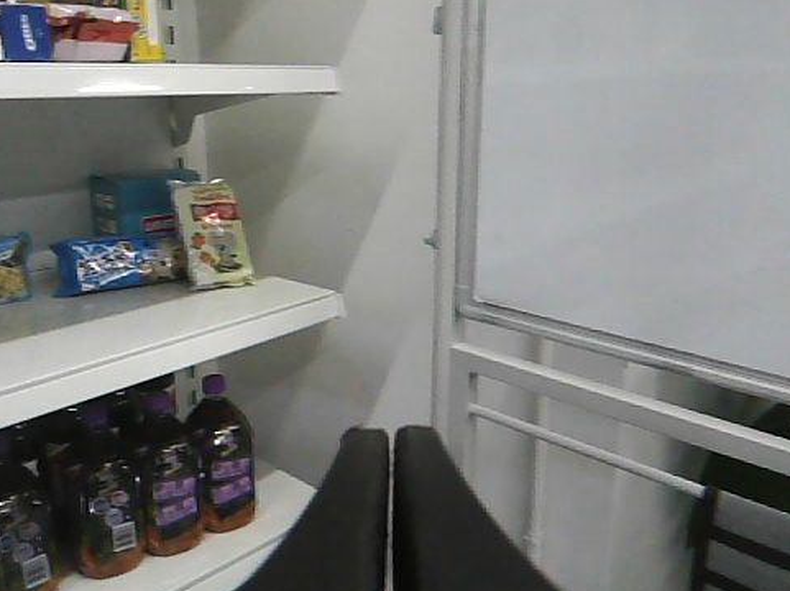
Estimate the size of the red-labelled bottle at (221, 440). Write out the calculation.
True size: about 21.1 cm
Opposite edges: (210, 376), (236, 527)
Apparent size = sqrt((236 - 210)^2 + (527 - 376)^2) = 153 px
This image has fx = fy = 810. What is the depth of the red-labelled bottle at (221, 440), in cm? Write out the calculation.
Depth = focal length * true size / apparent size = 810 * 21.1 / 153 = 111.7 cm
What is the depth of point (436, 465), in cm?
10.4
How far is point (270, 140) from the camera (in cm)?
144.5
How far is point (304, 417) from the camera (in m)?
1.56
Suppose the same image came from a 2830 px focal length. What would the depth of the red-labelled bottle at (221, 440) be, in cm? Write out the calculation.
Depth = focal length * true size / apparent size = 2830 * 21.1 / 153 = 390.3 cm
